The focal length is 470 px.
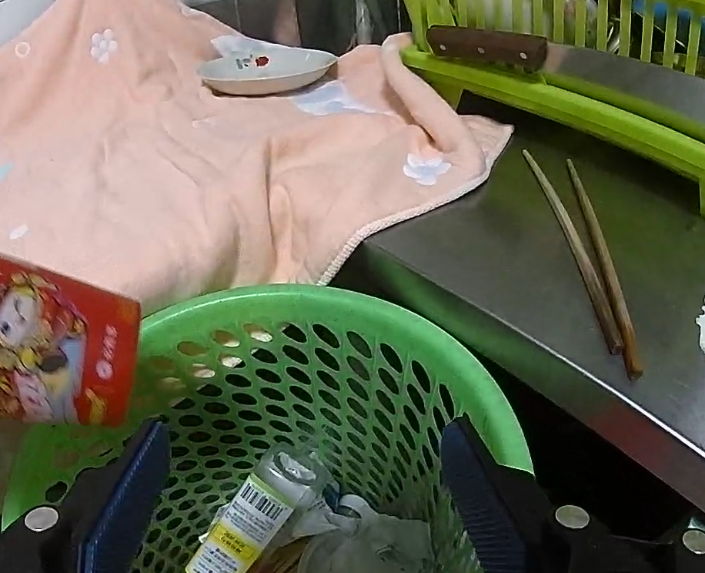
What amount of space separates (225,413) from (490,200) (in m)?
0.25

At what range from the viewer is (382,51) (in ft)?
1.51

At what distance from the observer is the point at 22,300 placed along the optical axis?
0.428 feet

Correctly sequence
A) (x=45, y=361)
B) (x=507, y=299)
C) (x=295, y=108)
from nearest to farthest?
(x=45, y=361) → (x=507, y=299) → (x=295, y=108)

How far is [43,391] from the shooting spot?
132 mm

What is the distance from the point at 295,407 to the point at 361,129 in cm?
24.0

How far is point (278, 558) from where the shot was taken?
0.962ft

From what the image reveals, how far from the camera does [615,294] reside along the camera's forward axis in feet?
0.76

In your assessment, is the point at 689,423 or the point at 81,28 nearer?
the point at 689,423

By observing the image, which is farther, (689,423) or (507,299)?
(507,299)

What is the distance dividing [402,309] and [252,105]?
339 mm

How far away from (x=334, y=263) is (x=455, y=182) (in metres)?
0.11

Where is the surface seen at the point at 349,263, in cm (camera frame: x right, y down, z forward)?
(-0.2, -1.5, 30.9)

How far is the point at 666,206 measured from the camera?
0.32 metres

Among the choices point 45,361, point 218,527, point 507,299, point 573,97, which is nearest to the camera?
point 45,361

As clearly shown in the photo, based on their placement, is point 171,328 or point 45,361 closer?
point 45,361

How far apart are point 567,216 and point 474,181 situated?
2.85 inches

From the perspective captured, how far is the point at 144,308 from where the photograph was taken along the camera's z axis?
280mm

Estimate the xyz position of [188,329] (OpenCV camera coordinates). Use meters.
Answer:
(-0.106, 0.028, 0.296)

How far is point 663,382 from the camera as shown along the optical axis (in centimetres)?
19.4

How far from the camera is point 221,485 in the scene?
37.3 centimetres

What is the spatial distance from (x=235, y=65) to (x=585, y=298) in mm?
571

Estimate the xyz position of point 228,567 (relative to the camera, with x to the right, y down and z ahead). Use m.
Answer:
(-0.078, 0.186, 0.266)
